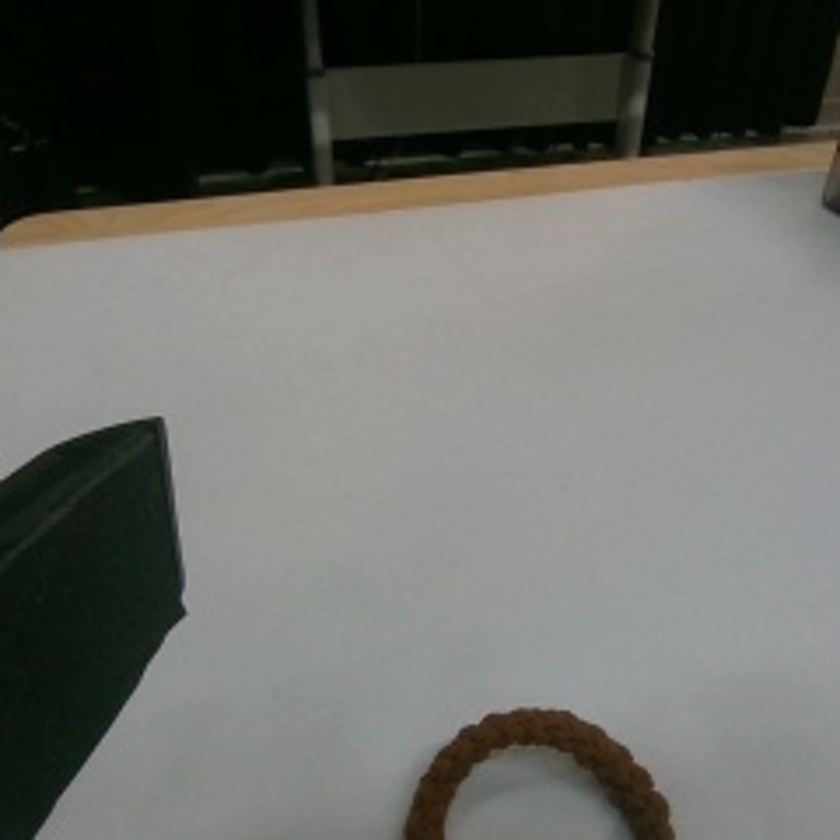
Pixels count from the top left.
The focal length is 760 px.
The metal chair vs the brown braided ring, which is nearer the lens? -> brown braided ring
